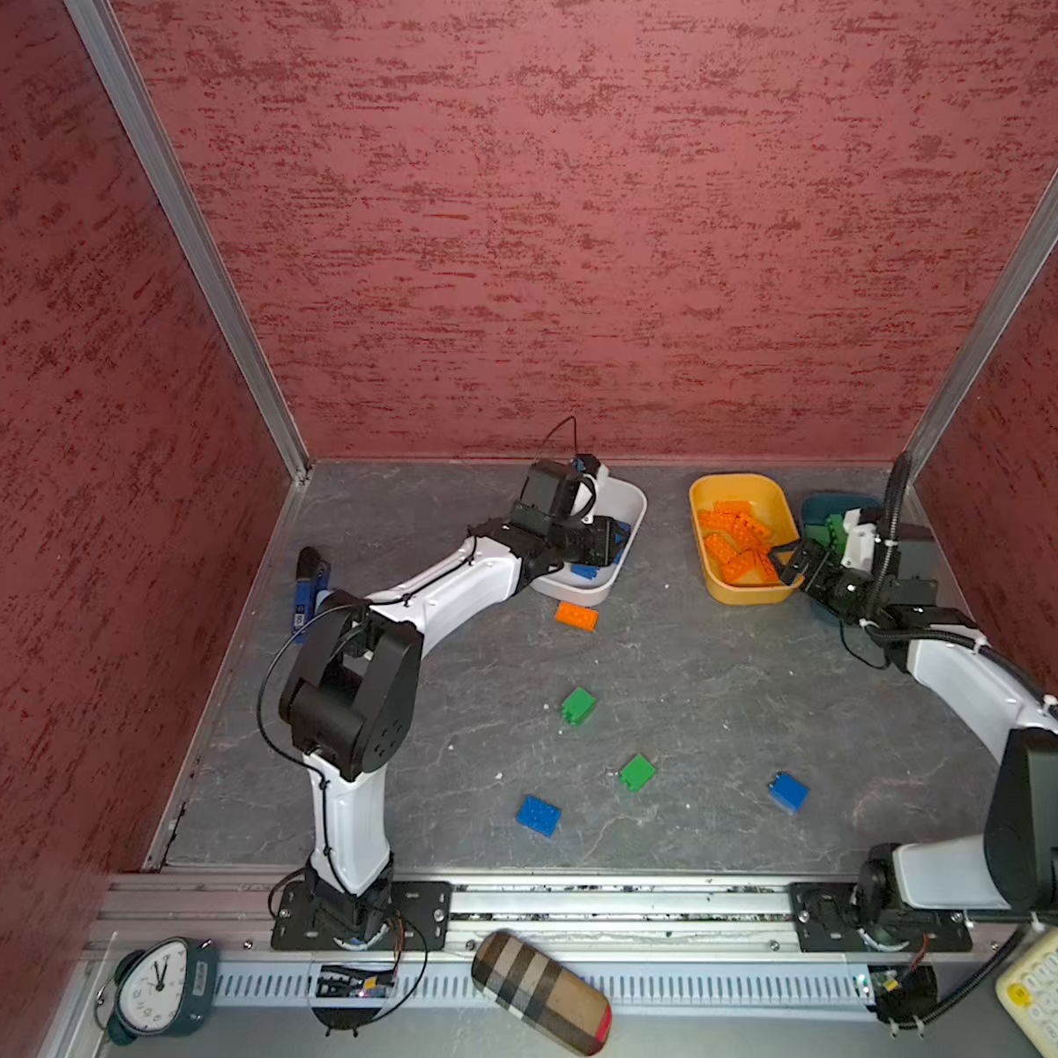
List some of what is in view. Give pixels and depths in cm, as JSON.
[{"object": "green lego lowest", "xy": [639, 771], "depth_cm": 85.9}, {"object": "blue lego", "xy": [540, 815], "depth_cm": 81.3}, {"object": "orange lego near bin", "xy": [742, 510], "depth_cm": 115.2}, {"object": "orange lego loose", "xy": [741, 525], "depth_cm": 112.0}, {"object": "blue lego", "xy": [788, 790], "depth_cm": 85.6}, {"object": "green lego large", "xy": [577, 704], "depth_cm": 90.4}]
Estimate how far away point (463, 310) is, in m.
1.01
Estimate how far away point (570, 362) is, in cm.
108.7
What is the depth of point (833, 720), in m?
0.92
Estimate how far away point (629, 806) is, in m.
0.84
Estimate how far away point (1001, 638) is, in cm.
101.3
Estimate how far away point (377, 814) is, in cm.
62.2
